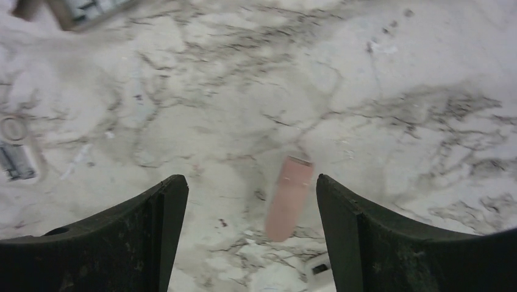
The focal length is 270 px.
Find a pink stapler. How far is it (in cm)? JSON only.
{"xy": [286, 202], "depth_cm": 21.1}
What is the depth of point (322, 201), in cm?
13.4
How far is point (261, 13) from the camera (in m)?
0.203
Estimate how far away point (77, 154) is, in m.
0.249
